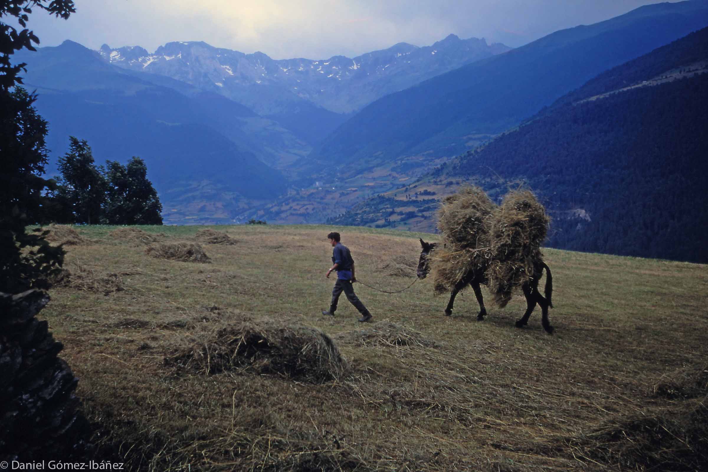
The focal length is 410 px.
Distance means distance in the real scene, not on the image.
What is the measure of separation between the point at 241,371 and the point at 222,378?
351mm

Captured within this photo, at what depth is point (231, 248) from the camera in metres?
23.9

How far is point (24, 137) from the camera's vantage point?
4066 mm

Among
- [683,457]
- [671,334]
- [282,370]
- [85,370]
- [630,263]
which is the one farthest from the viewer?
[630,263]

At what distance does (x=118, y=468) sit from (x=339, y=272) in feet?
24.0

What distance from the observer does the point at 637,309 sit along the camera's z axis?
14688 millimetres

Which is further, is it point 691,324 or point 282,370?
point 691,324

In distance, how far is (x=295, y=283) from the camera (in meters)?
16.1

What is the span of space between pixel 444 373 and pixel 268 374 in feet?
10.0

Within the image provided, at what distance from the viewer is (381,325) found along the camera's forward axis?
362 inches

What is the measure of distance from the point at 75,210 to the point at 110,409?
36.2 meters

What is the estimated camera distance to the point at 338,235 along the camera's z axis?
36.1ft

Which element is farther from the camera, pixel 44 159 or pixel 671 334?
pixel 671 334

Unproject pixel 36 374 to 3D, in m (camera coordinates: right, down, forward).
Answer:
(-2.78, 1.21, 3.62)

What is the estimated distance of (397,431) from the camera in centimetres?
502

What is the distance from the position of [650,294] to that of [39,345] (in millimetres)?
21079

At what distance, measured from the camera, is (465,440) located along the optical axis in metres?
4.96

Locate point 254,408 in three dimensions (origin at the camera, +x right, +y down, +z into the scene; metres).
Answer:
(-1.21, 2.09, 5.02)

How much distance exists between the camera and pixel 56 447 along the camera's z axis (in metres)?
3.58

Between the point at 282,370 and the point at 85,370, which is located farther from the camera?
the point at 282,370

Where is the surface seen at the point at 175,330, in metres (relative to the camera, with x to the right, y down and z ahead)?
(-3.21, 1.70, 7.43)

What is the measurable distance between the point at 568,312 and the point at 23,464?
14.3 meters

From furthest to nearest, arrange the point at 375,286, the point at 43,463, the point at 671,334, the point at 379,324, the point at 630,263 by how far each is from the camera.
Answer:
the point at 630,263 → the point at 375,286 → the point at 671,334 → the point at 379,324 → the point at 43,463
